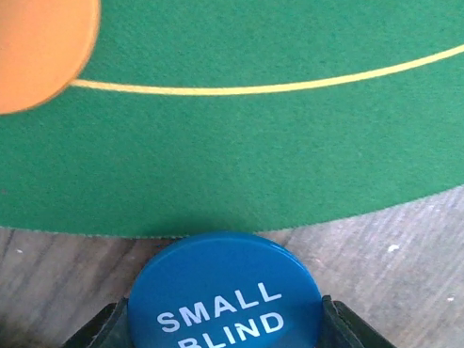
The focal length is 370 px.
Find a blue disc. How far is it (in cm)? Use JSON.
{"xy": [225, 308], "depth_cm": 8.8}
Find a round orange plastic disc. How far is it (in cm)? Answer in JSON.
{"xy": [9, 27], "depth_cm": 7.6}
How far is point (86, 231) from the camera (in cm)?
9.3
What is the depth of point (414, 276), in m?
0.113
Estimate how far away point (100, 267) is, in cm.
9.8
